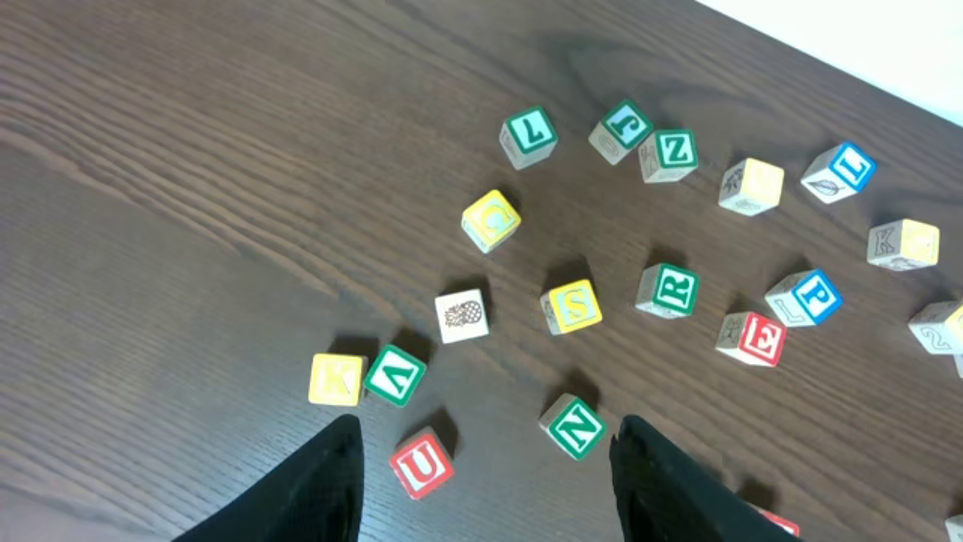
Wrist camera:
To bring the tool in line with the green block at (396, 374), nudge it left.
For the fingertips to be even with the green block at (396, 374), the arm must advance eighteen centimetres.
